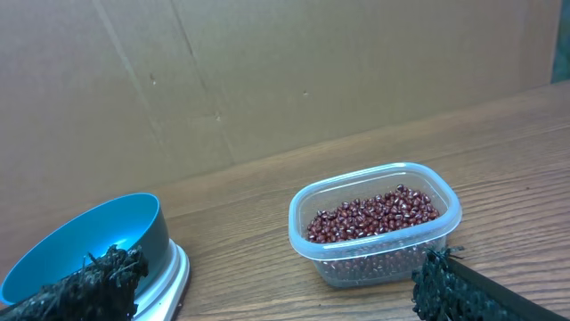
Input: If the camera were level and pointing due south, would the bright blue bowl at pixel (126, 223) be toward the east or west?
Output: east
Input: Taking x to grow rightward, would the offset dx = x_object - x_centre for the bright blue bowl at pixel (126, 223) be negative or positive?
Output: negative
